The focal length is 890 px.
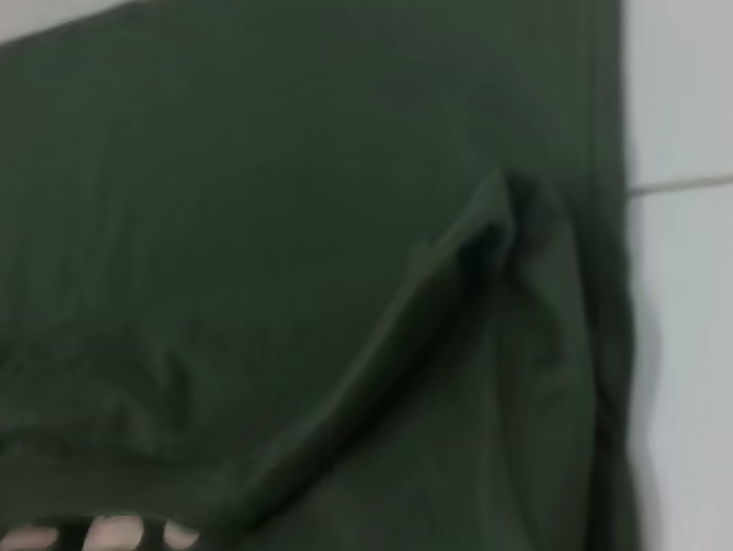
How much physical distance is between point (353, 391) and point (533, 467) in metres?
0.07

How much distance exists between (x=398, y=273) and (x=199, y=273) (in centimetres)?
10.1

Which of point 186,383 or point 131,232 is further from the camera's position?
point 131,232

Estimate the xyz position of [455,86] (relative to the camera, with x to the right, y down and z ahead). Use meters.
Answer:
(0.040, -0.084, 0.403)

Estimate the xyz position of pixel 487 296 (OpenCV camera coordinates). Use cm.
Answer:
(4.4, 0.8, 32.8)

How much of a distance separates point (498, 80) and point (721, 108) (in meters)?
0.09

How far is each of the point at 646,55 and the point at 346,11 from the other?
162mm

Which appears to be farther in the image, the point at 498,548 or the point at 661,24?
the point at 661,24

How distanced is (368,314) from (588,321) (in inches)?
3.46

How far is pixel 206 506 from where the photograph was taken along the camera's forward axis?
1.119 feet

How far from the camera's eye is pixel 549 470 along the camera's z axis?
29.2 cm

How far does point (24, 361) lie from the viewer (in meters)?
0.42

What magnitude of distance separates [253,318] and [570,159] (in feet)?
0.48

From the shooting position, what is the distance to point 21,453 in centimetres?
39.4

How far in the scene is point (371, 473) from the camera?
1.050 ft

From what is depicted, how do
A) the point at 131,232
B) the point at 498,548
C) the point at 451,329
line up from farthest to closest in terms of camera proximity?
the point at 131,232
the point at 451,329
the point at 498,548

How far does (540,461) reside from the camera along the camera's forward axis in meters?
0.29

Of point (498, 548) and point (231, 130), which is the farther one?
point (231, 130)

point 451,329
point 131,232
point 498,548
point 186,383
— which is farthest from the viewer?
point 131,232

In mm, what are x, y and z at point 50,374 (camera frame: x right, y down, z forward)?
(-147, 46, 412)

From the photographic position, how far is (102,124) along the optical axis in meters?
0.50

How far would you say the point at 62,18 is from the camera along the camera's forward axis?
0.58 metres

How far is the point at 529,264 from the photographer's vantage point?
1.059ft
